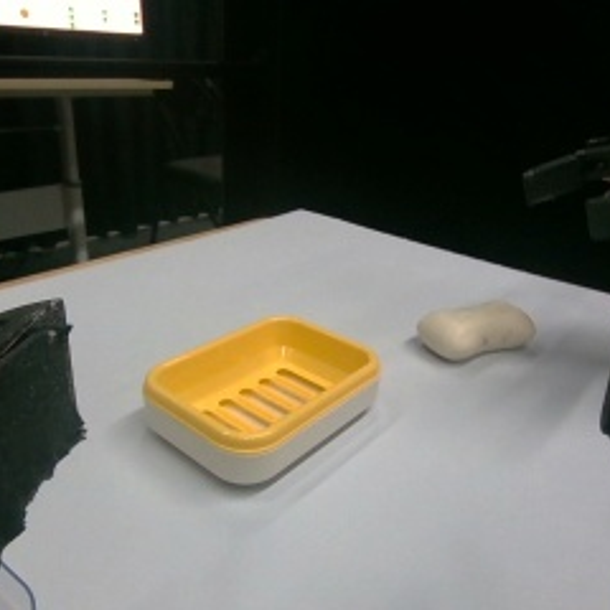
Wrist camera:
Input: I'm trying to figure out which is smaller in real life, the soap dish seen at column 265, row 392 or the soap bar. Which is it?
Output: soap bar
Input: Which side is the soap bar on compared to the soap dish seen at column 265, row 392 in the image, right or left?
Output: right
